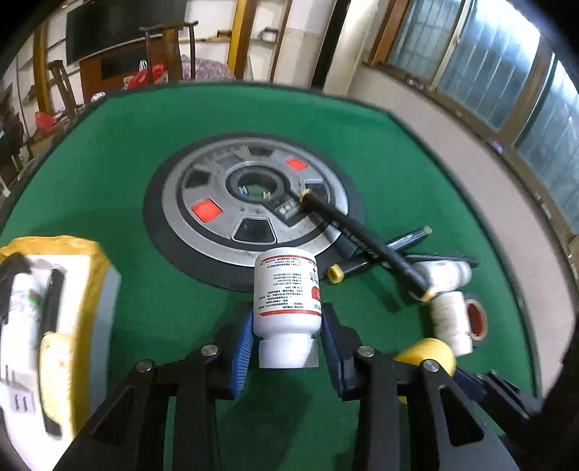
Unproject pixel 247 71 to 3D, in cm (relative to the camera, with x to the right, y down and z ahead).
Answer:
(-34.4, -159.5, 150.5)

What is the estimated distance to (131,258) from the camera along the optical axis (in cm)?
15.4

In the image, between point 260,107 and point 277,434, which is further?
point 260,107

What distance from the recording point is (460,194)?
13.60 inches

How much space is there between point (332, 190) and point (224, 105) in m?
0.28

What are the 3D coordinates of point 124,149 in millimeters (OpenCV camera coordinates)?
(-231, -143, 232)

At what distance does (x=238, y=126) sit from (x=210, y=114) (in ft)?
0.25

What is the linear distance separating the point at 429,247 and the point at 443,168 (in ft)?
0.98

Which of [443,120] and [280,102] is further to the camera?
[443,120]

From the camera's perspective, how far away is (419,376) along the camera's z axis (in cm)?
6.3

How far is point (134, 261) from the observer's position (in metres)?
0.15

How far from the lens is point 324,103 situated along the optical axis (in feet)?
1.46

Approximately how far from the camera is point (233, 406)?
4.50 inches

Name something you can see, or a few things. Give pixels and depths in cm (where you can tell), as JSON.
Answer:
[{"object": "yellow-rimmed box", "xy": [92, 302]}, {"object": "green table", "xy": [145, 145], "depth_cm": 24.2}, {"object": "round grey control panel", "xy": [253, 203], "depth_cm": 21.0}, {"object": "white pill bottle", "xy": [288, 290], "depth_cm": 11.5}]

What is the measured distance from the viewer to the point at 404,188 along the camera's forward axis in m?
0.29

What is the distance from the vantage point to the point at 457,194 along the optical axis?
349 mm

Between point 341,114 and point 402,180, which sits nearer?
point 402,180

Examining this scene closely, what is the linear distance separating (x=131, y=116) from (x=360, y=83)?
188.9cm
